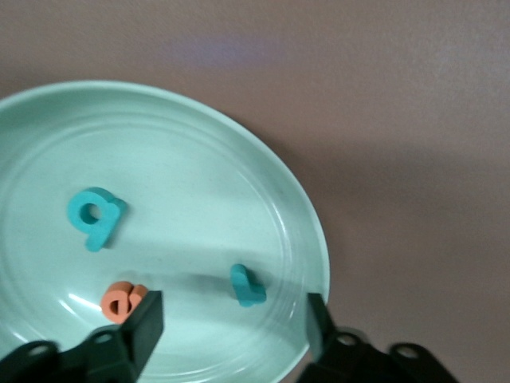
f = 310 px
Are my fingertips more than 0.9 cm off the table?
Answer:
Yes
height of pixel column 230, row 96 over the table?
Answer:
Around 0.0 cm
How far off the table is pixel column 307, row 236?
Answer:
Around 1.8 cm
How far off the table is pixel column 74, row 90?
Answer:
Around 2.8 cm
